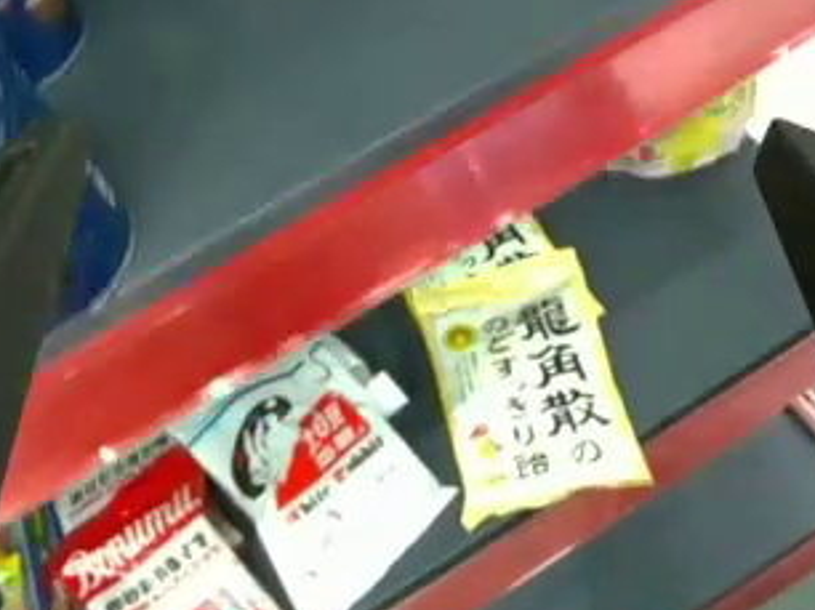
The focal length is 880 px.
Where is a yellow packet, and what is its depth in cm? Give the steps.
Position in the image: (536, 414)
Edge pixels: (498, 273), (556, 498)
Apparent size = √((556 − 498)² + (498 − 273)²) = 232 px
True size ≈ 17.8 cm
Distance = focal length × true size ÷ apparent size = 880 × 17.8 ÷ 232 = 67.5 cm
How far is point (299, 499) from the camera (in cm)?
62.6
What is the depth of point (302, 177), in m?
0.295
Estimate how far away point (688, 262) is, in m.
0.699
